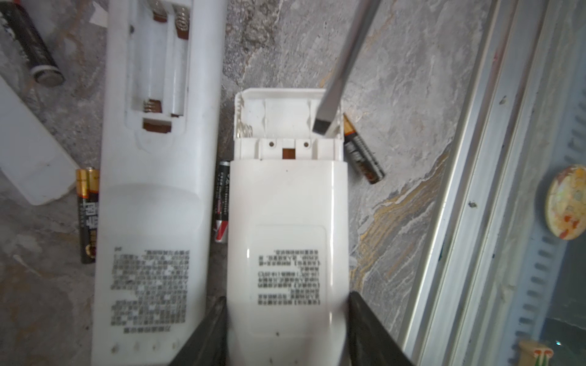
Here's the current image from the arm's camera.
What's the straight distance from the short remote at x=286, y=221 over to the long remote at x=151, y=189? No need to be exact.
Approximately 6 cm
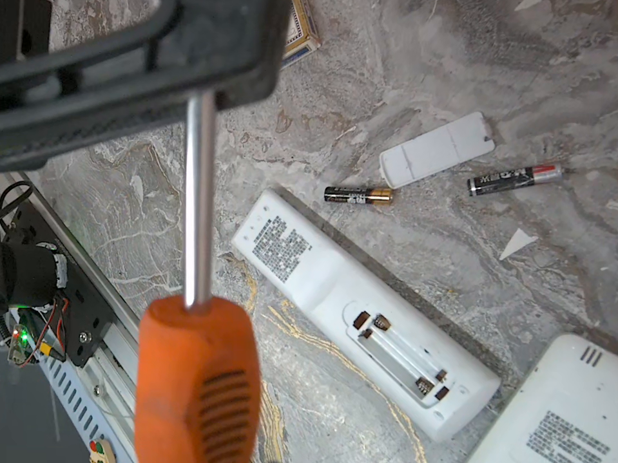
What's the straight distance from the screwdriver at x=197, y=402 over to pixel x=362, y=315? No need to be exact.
Approximately 23 cm
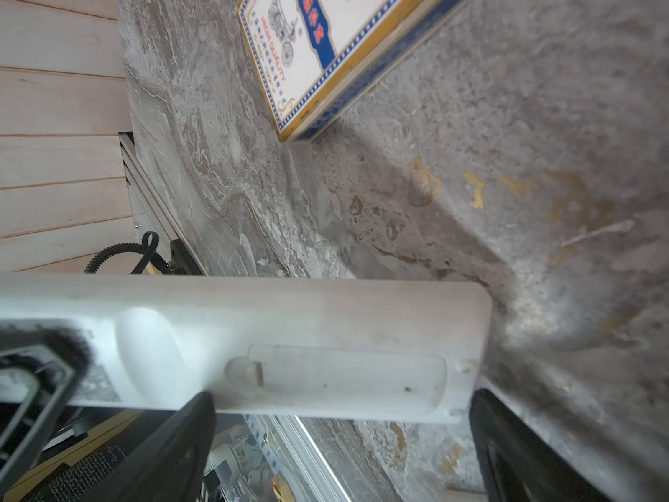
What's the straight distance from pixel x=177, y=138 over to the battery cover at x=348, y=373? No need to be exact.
Approximately 27 cm
